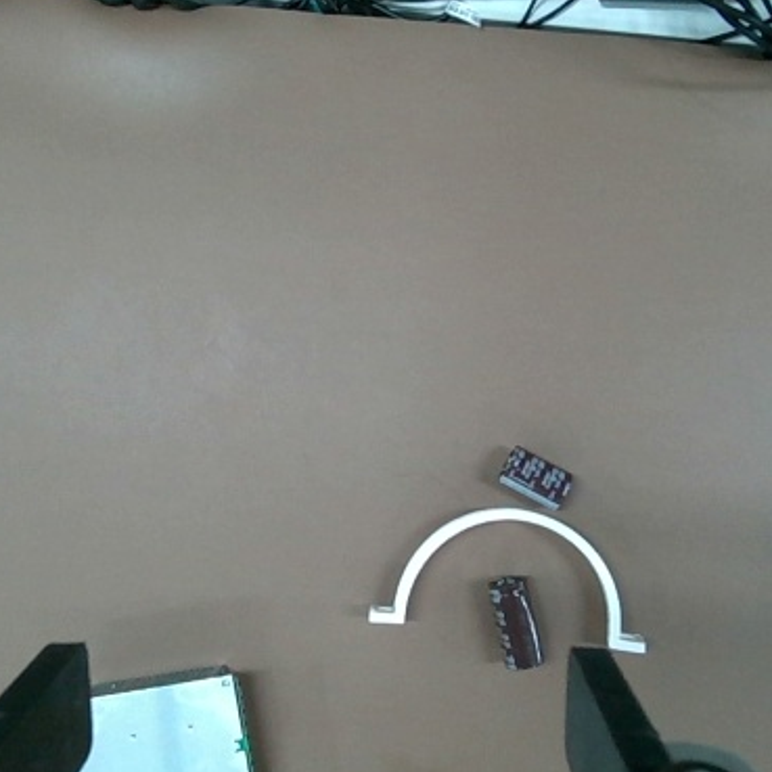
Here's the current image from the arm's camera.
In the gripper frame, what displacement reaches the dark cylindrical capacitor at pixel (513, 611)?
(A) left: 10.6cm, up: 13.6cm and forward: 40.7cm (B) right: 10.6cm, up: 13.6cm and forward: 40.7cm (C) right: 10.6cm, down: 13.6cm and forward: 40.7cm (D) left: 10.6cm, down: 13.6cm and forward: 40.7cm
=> C
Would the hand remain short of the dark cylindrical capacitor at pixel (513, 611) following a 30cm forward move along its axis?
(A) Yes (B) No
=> A
